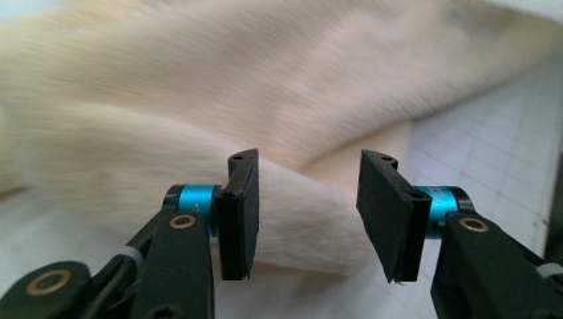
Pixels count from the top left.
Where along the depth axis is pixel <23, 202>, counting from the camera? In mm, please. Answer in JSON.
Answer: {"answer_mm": 154}
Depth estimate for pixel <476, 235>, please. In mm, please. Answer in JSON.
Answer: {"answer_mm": 63}
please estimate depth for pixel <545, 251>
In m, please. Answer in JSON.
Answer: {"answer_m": 0.156}
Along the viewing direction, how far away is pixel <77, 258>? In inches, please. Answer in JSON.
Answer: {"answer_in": 5.0}
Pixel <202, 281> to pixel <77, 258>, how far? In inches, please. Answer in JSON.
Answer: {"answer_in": 4.3}
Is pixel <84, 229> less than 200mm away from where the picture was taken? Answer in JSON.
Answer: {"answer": true}
